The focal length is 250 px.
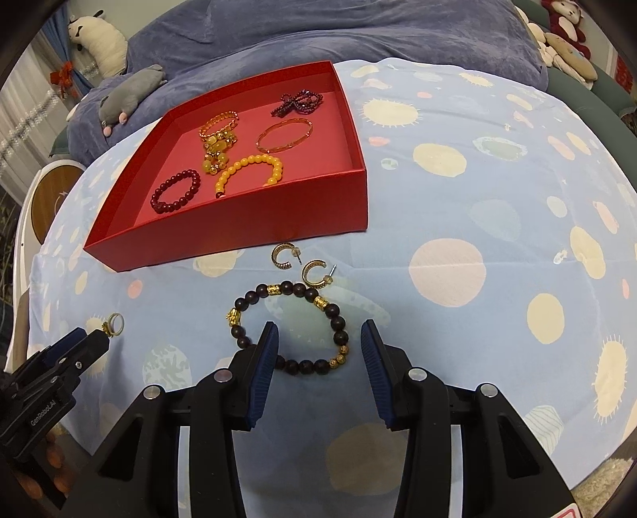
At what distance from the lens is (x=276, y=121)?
247 mm

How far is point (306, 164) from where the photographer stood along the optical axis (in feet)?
0.644

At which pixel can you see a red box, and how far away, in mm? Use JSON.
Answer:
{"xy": [239, 239], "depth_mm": 155}

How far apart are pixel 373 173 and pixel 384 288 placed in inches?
3.74

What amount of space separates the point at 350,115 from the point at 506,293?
5.96 inches

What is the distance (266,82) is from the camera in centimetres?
24.6

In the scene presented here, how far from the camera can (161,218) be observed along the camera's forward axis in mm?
127

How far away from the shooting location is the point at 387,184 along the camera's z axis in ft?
0.562

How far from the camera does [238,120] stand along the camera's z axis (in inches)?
10.57

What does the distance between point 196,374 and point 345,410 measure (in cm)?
9.4

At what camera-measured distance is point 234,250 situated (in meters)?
0.167

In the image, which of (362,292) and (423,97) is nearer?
(362,292)

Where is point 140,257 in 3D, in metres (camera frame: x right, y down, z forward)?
(-0.148, -0.009, 0.164)

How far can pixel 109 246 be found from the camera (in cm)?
14.3

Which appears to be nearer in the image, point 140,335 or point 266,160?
point 140,335

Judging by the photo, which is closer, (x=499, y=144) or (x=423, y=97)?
(x=499, y=144)

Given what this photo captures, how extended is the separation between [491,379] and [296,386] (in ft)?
0.353

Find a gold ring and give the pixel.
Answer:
[114, 324]

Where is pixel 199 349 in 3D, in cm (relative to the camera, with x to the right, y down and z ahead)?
(-7.8, 5.2, 13.9)
